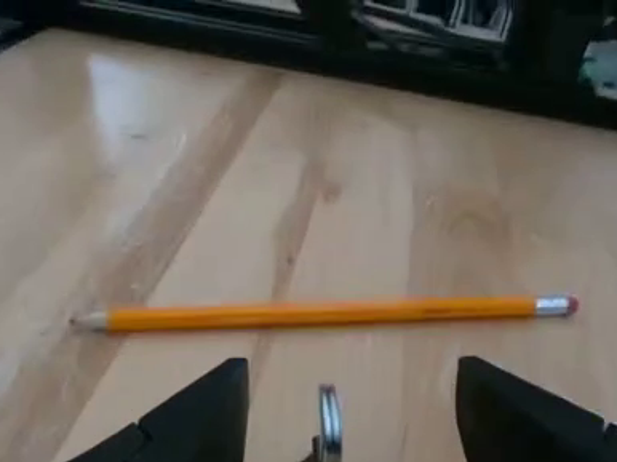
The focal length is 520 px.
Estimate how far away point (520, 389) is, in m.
0.087
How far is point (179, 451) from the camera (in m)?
0.066
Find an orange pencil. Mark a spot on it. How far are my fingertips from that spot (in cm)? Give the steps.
Where the fingertips would meet: pixel (349, 378), depth ≈ 10.9 cm
Orange pencil: pixel (328, 314), depth ≈ 18.6 cm
Ahead = object depth − fingertip depth = 18.6 − 10.9 = 7.7 cm
Right of the fingertips ≈ 0.0 cm
Down from the fingertips ≈ -1.0 cm
Distance = √(ahead² + right² + down²) = √(7.7² + 0.0² + (-1.0)²) = 7.8 cm
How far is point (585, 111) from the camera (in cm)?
34.6
